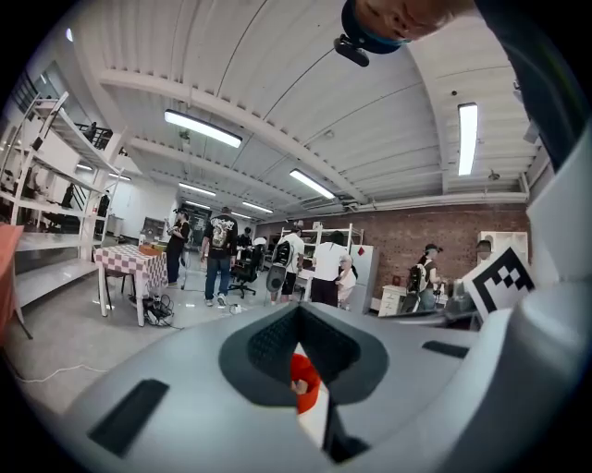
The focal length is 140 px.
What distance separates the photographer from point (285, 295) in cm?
212.5

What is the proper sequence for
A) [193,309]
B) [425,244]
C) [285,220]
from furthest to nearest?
[285,220]
[425,244]
[193,309]

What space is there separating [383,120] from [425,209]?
7.061 ft

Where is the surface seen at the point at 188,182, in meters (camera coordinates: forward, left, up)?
(3.688, 3.534, 1.730)

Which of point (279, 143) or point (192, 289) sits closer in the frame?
point (279, 143)

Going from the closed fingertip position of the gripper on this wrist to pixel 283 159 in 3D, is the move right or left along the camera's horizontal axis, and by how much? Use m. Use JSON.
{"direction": "left", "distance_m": 0.266}

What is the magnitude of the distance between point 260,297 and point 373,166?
3354 mm

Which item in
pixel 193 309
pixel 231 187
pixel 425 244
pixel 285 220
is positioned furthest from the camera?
pixel 285 220

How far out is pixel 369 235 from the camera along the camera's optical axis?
3.212 metres

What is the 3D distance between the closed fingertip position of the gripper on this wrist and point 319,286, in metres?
1.679

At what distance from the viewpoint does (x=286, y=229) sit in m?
5.208

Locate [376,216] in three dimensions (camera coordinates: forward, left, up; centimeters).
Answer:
(315.0, -198.1, 46.7)

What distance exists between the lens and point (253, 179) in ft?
11.133

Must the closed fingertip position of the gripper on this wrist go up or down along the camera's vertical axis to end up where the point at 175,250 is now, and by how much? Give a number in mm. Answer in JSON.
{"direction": "down", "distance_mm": 223}

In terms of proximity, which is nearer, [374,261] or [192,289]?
[192,289]

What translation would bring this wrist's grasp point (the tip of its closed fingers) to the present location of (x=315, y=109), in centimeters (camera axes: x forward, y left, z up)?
(122.1, -22.1, 158.1)

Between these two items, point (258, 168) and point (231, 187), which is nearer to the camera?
point (258, 168)

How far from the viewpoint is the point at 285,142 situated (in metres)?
1.821

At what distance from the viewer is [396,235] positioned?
271.4cm

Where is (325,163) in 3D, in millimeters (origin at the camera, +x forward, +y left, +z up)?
(2352, -517, 1332)

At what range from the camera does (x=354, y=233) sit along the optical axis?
10.938 ft

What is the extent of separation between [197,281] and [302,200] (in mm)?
3427

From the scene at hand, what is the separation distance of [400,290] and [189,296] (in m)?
3.616

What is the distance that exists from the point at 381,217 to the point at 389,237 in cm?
55.1

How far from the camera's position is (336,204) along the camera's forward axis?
365.6 centimetres

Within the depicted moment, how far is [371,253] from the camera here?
8.381 ft

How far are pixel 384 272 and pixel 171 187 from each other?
7.029 metres
